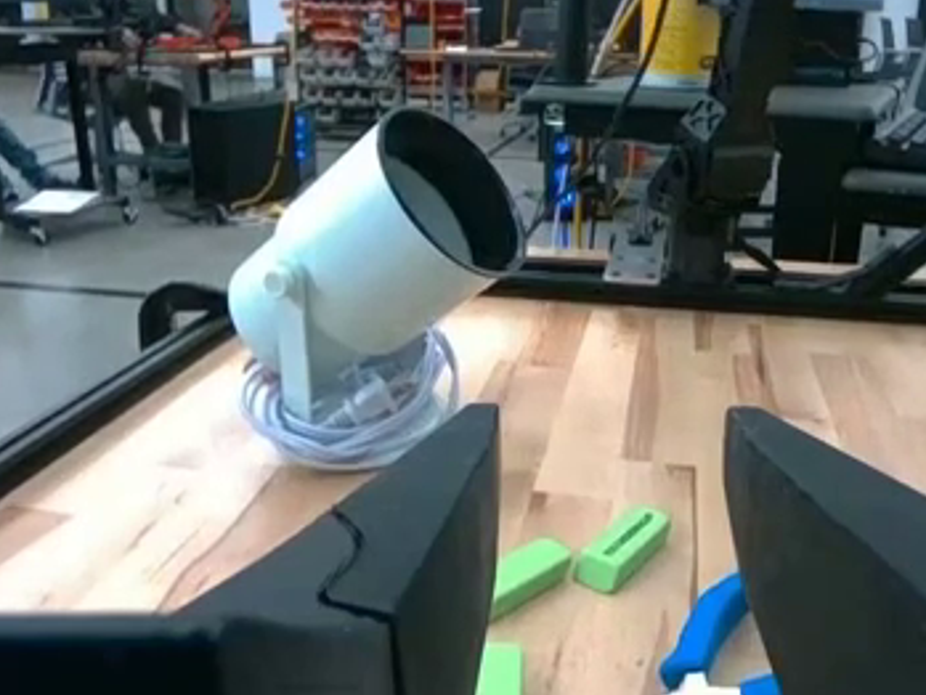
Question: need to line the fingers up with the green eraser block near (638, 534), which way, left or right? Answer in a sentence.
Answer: With respect to the fingers, the green eraser block near (638, 534) is located on the right.

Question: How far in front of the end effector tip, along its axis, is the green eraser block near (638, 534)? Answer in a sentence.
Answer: The axial distance from the jaws to the green eraser block near (638, 534) is 177 mm.

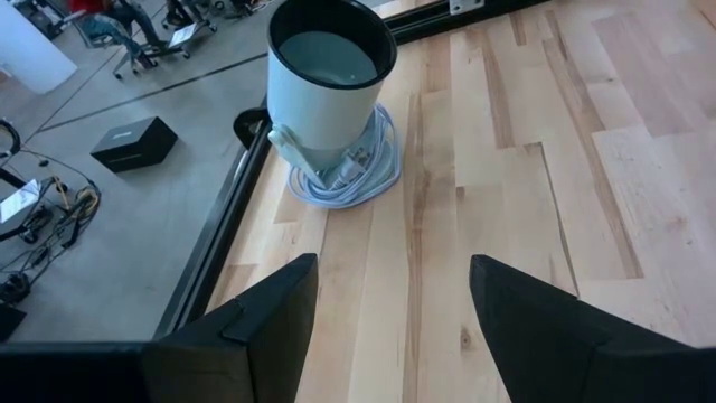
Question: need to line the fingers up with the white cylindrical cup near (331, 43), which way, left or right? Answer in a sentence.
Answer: With respect to the fingers, the white cylindrical cup near (331, 43) is located on the left.

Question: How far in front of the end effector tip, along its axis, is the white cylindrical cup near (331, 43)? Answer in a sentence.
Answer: The axial distance from the jaws to the white cylindrical cup near (331, 43) is 305 mm.

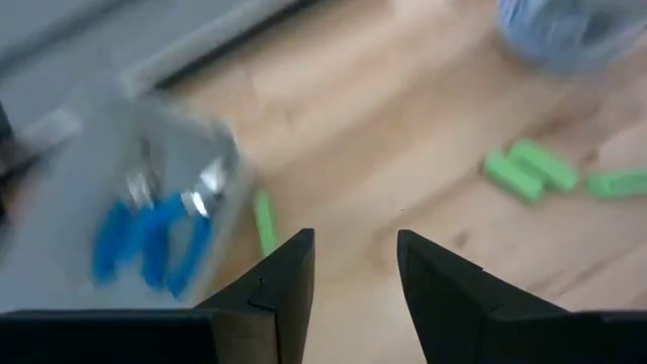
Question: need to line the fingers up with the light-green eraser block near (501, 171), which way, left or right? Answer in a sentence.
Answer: With respect to the fingers, the light-green eraser block near (501, 171) is located on the right.

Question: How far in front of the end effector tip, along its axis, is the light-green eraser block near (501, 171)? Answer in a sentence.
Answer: The axial distance from the jaws to the light-green eraser block near (501, 171) is 188 mm.

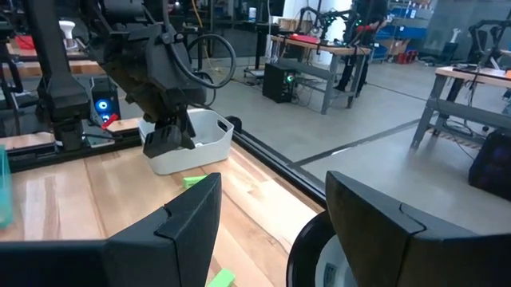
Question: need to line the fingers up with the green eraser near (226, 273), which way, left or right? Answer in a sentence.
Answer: With respect to the fingers, the green eraser near (226, 273) is located on the left.

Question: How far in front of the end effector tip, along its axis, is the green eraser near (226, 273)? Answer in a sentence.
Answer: The axial distance from the jaws to the green eraser near (226, 273) is 163 mm.

